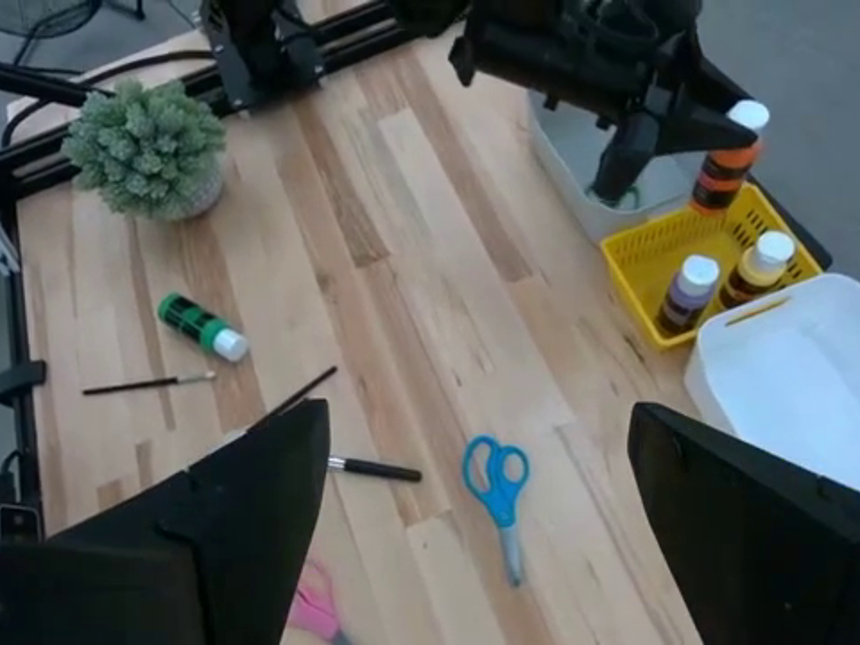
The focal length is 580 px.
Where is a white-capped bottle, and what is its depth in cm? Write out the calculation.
Position in the image: (726, 165)
Endpoints: (703, 212), (760, 102)
Size in the image = sqrt((760 - 703)**2 + (212 - 102)**2) = 124 px
Real size ~ 9.2 cm
Depth = focal length * real size / size in the image = 580 * 9.2 / 124 = 43.0 cm
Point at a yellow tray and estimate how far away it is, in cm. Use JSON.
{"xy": [663, 255], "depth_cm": 56.4}
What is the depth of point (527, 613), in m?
0.459
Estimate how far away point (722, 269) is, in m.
0.553
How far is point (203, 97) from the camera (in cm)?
73.1
